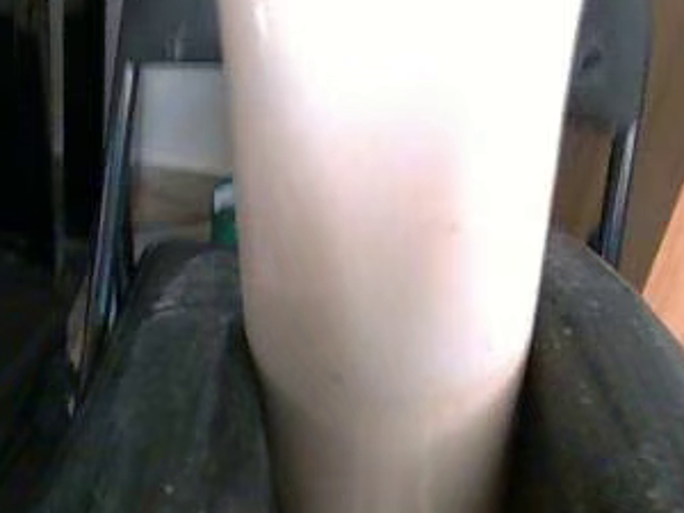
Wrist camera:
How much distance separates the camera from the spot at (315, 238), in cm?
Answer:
6.1 cm.
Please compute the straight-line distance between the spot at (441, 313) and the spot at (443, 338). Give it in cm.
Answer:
0.2 cm.
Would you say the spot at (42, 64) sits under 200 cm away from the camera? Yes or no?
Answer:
Yes.
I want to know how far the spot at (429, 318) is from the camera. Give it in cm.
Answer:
6.2 cm.
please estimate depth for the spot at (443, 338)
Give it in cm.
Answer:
6.3 cm.
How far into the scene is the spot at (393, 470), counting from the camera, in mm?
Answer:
69 mm.
